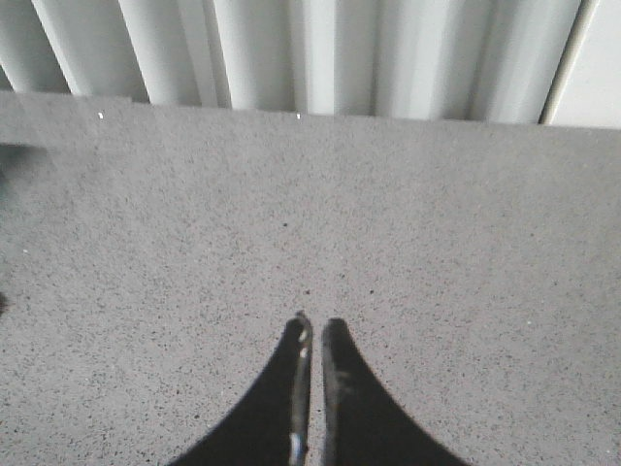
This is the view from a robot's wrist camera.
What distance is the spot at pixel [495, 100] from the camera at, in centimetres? Maybe 62.3 centimetres.
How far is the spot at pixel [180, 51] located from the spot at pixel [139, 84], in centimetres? I get 9.2 centimetres.
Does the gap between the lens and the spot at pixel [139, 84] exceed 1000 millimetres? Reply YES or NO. NO
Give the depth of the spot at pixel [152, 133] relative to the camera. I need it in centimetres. Roughly 63.1 centimetres.
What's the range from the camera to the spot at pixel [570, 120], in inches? Roughly 23.8 inches from the viewpoint.
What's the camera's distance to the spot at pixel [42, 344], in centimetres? About 41.4 centimetres from the camera.
